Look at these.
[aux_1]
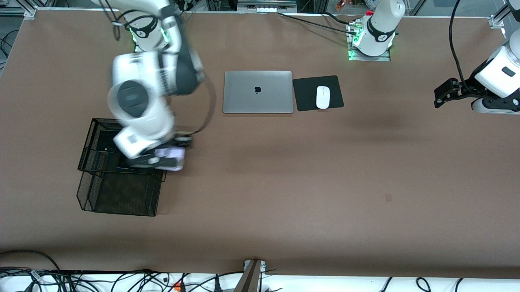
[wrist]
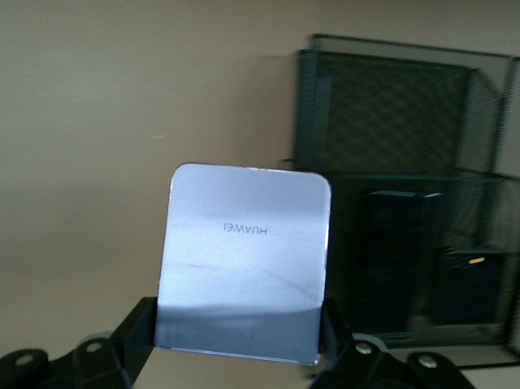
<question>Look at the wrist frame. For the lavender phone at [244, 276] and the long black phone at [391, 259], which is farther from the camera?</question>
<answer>the long black phone</answer>
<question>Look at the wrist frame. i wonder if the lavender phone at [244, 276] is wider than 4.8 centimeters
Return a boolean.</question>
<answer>true</answer>
